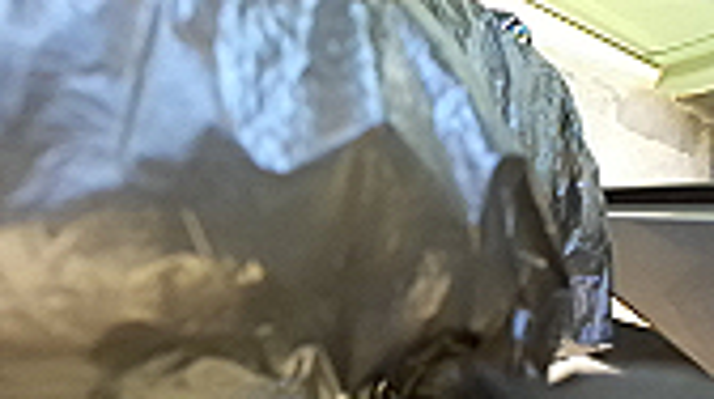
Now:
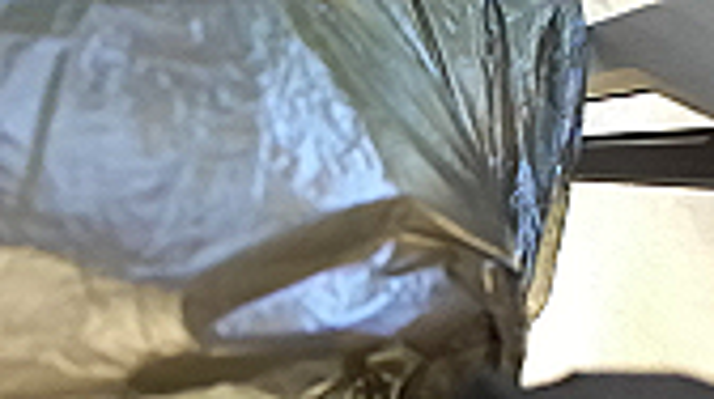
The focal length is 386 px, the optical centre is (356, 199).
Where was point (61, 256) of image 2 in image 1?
out of view
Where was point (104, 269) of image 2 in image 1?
out of view
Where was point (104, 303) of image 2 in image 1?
out of view
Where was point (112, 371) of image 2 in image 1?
out of view
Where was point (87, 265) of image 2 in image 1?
out of view
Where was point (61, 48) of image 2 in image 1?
out of view
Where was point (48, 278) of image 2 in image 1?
out of view
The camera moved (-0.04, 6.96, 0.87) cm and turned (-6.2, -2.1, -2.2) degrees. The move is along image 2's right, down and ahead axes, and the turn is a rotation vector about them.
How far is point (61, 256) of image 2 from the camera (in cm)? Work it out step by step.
In image 1: out of view, so can't triangulate
Estimated depth ≈ 8.3 cm
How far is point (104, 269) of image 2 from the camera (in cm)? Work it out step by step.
In image 1: out of view, so can't triangulate
Estimated depth ≈ 8.5 cm
